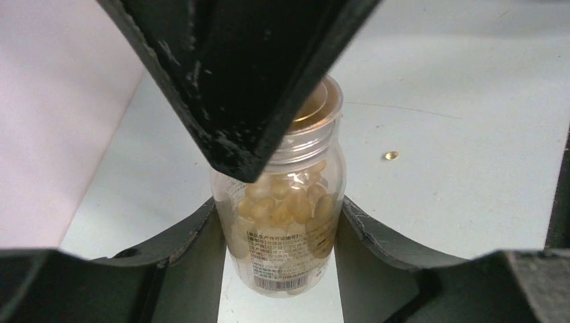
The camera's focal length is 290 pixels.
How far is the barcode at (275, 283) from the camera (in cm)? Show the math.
Actual size ≈ 2.1 cm
Endpoints: (255, 283), (306, 283)
Size in pixels = 306 - 255 = 51 px
Distance from the camera = focal length · actual size / size in pixels = 290 · 2.1 / 51 = 11.9 cm
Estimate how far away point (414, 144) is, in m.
0.349
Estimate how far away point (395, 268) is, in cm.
6.2
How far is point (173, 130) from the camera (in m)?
0.527
